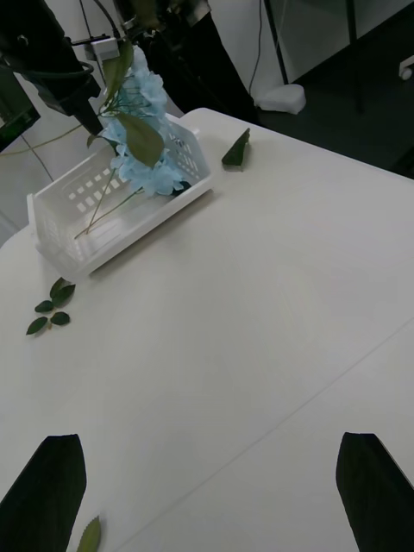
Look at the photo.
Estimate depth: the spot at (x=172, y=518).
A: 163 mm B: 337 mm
B: 337 mm
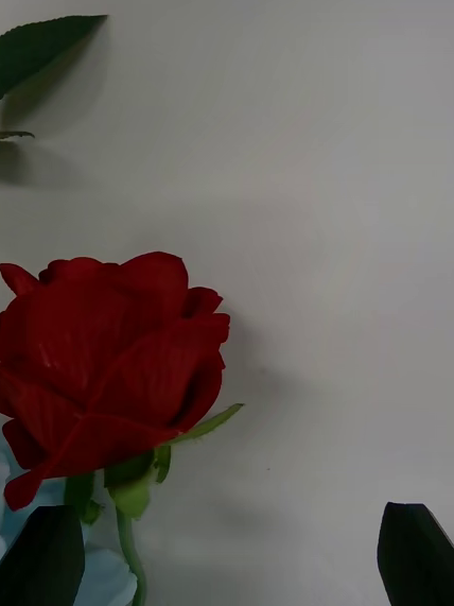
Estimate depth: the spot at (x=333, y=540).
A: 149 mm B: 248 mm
A: 149 mm
